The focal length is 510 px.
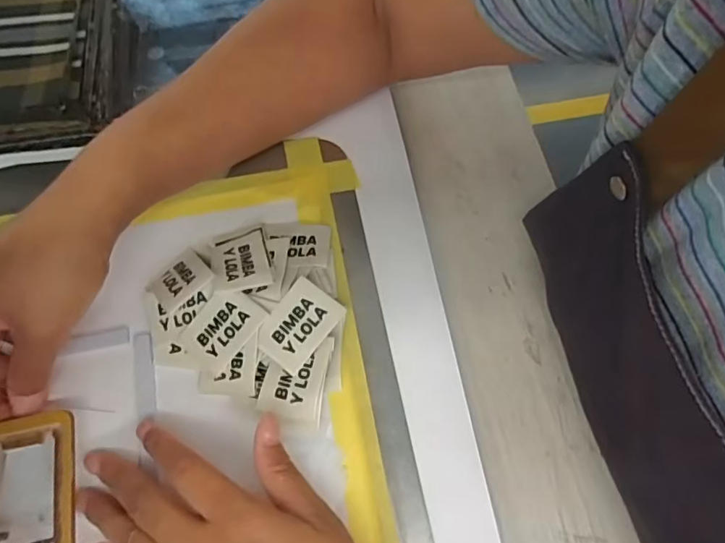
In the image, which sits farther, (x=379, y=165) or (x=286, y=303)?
(x=379, y=165)

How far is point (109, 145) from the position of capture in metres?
0.269

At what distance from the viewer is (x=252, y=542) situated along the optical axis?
0.226 metres

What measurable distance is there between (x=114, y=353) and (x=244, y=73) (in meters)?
0.182

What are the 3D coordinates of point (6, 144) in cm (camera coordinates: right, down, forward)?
(-24.6, -8.7, 34.9)

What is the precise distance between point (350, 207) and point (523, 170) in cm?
13.3

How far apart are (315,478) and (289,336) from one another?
79 mm

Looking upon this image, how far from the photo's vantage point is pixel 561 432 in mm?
307

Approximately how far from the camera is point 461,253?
1.139ft

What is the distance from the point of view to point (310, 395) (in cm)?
28.7

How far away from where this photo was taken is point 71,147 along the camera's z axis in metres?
0.359

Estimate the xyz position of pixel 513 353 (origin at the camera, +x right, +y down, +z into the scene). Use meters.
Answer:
(0.096, 0.052, 0.324)

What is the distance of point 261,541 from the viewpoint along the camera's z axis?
22.6 centimetres

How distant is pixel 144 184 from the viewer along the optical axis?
10.74 inches

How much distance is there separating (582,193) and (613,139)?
0.097ft

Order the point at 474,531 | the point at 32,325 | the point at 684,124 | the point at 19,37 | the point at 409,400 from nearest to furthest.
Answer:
the point at 684,124 → the point at 32,325 → the point at 474,531 → the point at 409,400 → the point at 19,37

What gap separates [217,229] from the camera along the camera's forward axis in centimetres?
33.6

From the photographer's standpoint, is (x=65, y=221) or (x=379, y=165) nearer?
(x=65, y=221)

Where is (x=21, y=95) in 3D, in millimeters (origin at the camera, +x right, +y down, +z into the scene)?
(-220, -114, 325)

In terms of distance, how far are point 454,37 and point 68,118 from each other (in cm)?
25.3

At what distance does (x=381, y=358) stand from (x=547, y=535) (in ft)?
0.443

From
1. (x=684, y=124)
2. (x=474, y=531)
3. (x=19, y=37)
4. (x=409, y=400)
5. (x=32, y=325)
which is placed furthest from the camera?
(x=19, y=37)

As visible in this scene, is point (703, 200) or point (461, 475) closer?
point (703, 200)
